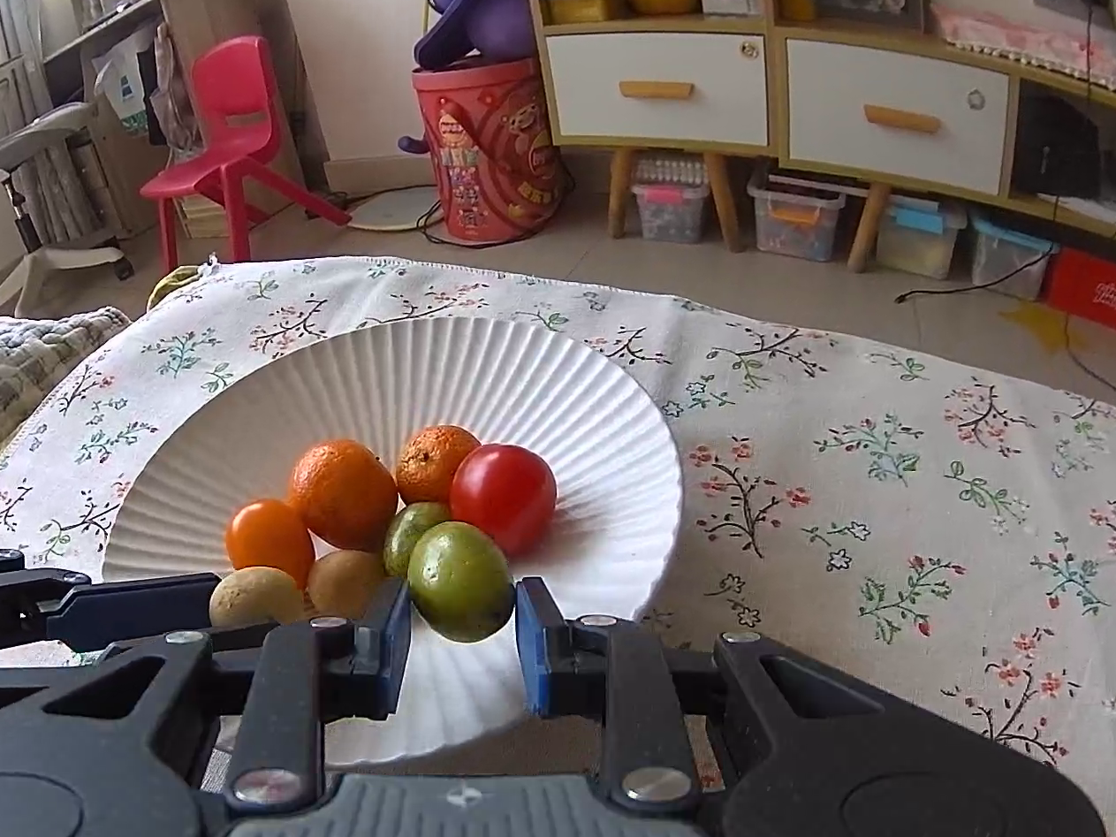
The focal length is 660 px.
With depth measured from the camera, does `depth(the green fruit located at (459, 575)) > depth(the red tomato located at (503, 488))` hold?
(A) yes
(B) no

B

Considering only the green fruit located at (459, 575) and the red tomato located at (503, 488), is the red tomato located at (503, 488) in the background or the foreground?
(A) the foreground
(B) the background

B

